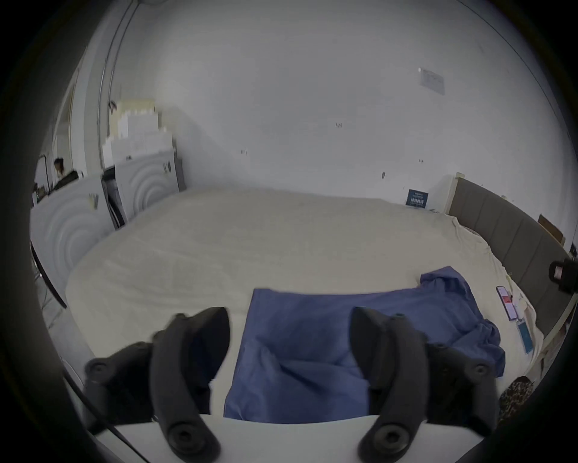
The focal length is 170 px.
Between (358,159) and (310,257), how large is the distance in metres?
0.832

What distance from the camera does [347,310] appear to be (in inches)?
13.48

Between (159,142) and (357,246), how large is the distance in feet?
4.873

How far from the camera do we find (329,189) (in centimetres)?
112.9

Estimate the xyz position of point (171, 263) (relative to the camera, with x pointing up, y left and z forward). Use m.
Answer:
(-0.099, 0.369, 0.445)

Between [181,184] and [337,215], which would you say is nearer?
[337,215]

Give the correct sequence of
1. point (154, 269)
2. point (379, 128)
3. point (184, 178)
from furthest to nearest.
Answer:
point (184, 178), point (379, 128), point (154, 269)

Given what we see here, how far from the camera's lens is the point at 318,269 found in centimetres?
46.1

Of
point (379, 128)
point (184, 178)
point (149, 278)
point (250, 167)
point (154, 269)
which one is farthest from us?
point (184, 178)

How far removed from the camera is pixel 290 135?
100.7cm

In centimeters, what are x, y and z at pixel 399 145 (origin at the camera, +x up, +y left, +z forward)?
(56.9, -72.2, 88.2)

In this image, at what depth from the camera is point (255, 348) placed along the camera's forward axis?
0.267 m

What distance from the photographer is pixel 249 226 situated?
0.655 meters

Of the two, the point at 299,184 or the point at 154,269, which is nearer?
the point at 154,269

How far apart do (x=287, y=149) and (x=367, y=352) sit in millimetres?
1165

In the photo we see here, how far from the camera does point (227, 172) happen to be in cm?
121.8

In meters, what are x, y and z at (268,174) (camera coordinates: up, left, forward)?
(0.407, 0.154, 1.169)

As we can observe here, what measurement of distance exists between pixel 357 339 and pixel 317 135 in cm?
113.0

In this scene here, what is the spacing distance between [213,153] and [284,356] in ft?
4.469

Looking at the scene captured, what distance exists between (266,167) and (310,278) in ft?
3.099

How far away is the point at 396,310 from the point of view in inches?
12.89

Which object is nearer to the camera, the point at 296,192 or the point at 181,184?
the point at 296,192

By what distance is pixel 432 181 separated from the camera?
920 millimetres
